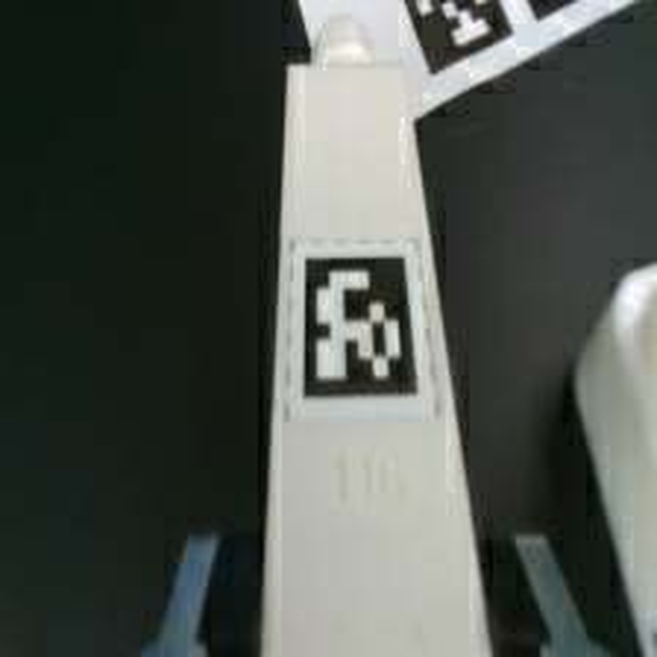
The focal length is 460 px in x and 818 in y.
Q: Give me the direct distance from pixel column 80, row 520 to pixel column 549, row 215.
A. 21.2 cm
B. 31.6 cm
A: A
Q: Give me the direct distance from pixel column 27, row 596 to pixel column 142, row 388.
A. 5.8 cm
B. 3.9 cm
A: A
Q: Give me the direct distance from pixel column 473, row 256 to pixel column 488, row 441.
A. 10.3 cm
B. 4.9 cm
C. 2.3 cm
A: B
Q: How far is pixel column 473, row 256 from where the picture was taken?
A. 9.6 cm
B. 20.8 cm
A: B
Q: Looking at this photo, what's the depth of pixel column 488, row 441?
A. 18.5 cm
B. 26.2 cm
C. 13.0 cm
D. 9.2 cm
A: A
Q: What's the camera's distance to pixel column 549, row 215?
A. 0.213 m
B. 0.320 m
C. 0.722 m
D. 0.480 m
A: A
